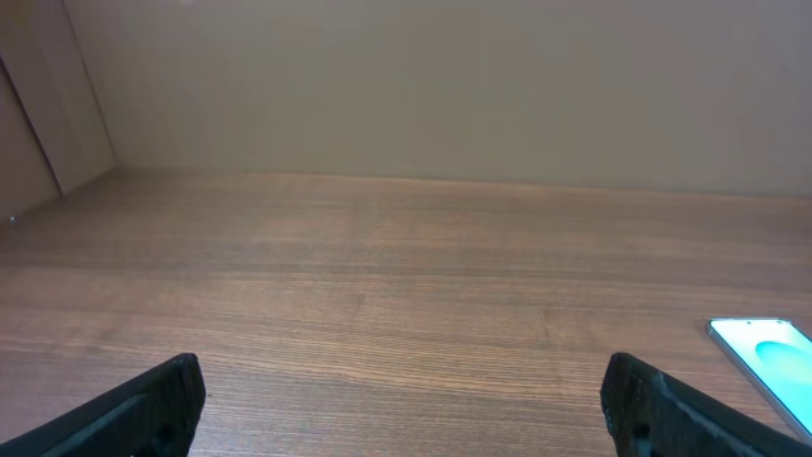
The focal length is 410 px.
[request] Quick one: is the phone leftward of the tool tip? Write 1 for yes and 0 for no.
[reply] 0
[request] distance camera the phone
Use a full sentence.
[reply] The range from the camera to the phone is 32.8 cm.
